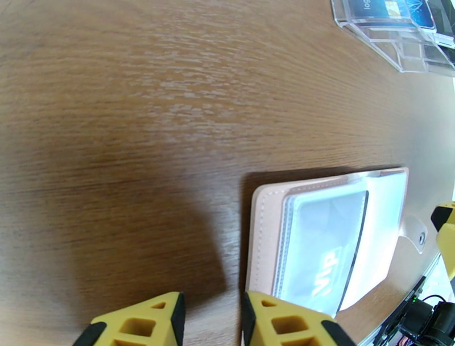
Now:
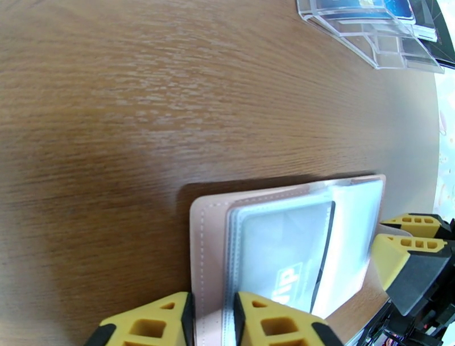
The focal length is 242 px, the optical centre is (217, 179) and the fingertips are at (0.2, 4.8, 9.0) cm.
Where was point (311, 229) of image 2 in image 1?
[349, 215]
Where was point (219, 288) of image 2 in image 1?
[272, 270]
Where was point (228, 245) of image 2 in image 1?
[283, 230]
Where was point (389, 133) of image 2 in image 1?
[412, 132]
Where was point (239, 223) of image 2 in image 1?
[295, 209]
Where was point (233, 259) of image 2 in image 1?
[287, 243]
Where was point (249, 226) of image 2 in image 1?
[302, 212]
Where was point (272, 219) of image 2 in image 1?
[321, 206]
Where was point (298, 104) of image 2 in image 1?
[337, 104]
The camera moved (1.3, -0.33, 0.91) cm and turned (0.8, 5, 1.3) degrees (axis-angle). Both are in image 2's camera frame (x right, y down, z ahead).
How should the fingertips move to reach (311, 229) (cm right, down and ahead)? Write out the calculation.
Same point in image 1: (349, 215)
Lens distortion: too large to triangulate
Depth ≈ 10.6 cm
Right of the camera ≈ 4.5 cm
Down from the camera ≈ 2.3 cm
Offset = (right, down, depth) − fingertips = (4.5, 2.3, 10.6) − (0.2, 4.8, 9.0) = (4.3, -2.5, 1.6) cm
Between the fingers? no
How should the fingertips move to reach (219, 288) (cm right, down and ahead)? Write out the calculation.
Same point in image 1: (272, 270)
Lens distortion: too large to triangulate
Depth ≈ 8.6 cm
Right of the camera ≈ 0.1 cm
Down from the camera ≈ 4.2 cm
Offset = (right, down, depth) − fingertips = (0.1, 4.2, 8.6) − (0.2, 4.8, 9.0) = (-0.1, -0.6, -0.4) cm
Between the fingers? yes
